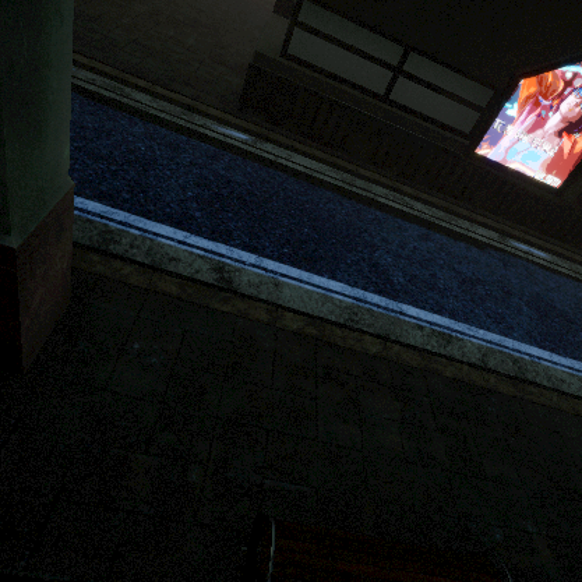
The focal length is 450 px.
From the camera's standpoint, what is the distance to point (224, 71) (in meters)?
9.75

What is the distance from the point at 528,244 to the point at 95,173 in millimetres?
7938

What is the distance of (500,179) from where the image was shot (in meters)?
8.87

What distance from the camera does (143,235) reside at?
4.79 meters

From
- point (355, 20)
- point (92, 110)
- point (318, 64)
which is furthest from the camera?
point (318, 64)

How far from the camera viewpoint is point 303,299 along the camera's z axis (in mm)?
4936

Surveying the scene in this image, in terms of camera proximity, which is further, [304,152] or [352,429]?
[304,152]

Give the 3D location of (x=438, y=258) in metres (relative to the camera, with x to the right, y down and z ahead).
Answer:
(2.31, -0.48, 6.93)

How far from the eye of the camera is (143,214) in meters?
5.07

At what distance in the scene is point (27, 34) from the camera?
212 cm

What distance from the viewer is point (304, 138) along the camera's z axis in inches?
337

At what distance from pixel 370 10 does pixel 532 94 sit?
3.17 metres

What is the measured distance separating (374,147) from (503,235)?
10.1ft

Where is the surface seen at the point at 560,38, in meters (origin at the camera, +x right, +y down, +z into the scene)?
(4.37, -4.06, 7.48)

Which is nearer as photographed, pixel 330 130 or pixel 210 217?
pixel 210 217

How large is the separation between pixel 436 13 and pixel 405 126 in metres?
1.71

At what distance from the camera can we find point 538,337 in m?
6.19

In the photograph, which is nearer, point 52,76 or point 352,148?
point 52,76

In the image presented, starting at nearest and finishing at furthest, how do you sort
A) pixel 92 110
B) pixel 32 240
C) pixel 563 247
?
pixel 32 240 < pixel 92 110 < pixel 563 247

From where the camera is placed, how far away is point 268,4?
58.5 ft

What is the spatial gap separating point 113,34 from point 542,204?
29.4 feet

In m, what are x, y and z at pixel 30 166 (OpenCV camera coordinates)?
(-1.37, -0.64, 2.47)

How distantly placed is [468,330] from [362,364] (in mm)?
2007
